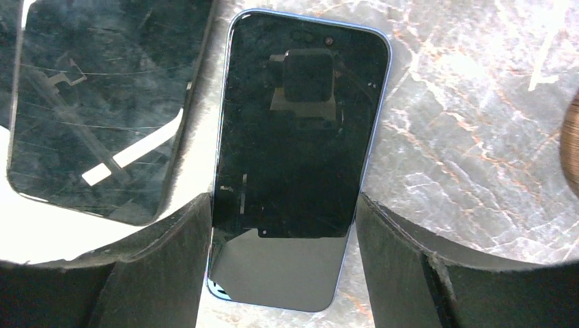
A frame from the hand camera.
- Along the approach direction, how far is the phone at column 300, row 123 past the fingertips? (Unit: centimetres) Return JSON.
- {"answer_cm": 2.2}
